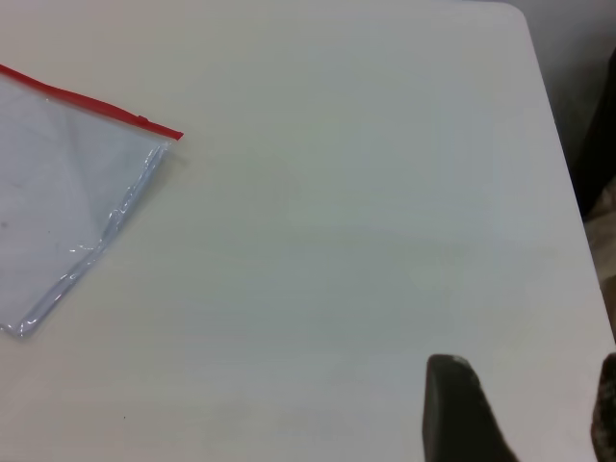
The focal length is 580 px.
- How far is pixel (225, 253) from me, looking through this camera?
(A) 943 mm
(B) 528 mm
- B
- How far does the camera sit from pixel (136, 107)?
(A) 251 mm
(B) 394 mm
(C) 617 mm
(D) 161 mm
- C
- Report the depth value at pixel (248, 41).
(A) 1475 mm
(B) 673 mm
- B
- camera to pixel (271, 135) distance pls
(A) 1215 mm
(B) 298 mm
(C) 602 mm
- C
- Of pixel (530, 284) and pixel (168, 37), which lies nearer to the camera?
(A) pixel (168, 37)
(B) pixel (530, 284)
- B
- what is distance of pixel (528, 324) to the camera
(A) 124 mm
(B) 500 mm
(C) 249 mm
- B
